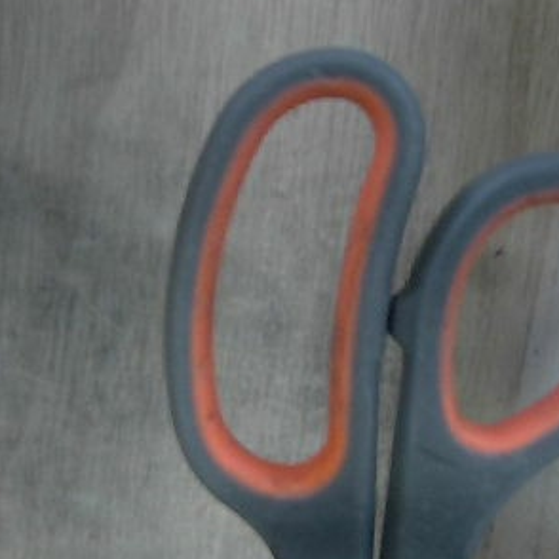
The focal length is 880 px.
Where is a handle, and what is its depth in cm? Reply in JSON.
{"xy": [308, 508], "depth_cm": 14.0}
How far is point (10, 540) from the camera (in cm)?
20.8
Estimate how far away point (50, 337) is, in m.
0.201
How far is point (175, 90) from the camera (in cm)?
19.7
